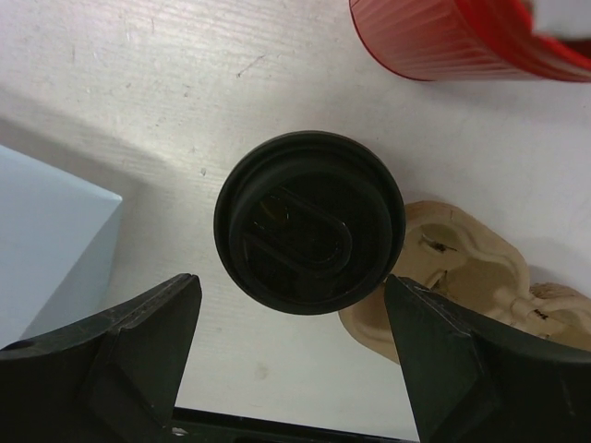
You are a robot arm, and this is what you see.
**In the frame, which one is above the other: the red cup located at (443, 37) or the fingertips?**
The red cup located at (443, 37) appears above the fingertips in the frame.

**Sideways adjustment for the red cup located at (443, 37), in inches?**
Just about 2.1 in right.

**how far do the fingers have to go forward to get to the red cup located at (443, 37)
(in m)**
Looks like 0.046 m.

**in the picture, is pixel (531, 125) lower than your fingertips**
No.

